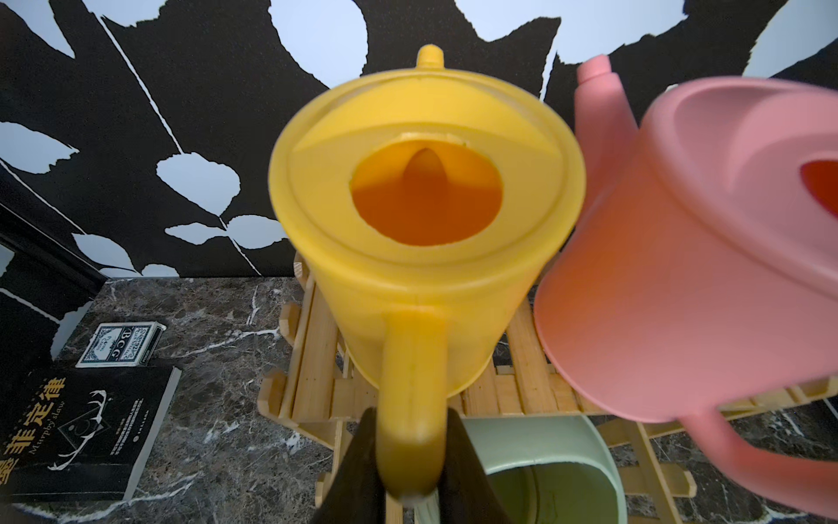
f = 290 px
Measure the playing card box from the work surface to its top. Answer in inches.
0.8 in
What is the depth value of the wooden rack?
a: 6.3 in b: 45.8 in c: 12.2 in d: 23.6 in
a
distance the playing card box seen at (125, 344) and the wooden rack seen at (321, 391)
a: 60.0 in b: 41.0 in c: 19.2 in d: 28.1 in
c
